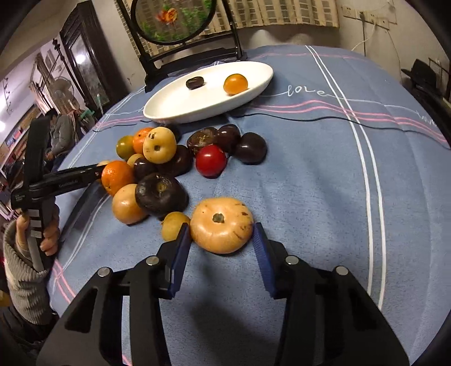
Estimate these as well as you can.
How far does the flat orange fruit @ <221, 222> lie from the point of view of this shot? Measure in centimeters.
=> Approx. 11.0cm.
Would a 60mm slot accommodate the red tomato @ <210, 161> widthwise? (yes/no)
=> Yes.
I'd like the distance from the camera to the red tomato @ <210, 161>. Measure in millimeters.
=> Approx. 160mm.
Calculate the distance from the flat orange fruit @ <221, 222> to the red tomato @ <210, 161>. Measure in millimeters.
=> Approx. 68mm.
